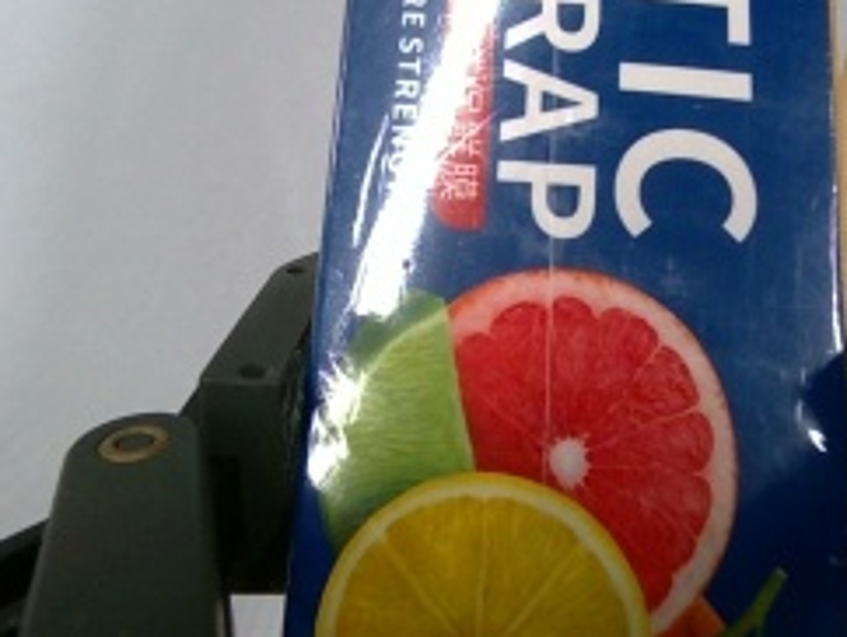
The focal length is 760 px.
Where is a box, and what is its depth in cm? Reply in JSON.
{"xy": [575, 502], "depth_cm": 7.4}
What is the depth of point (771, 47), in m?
0.086
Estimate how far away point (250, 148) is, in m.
0.210
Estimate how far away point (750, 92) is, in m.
0.085
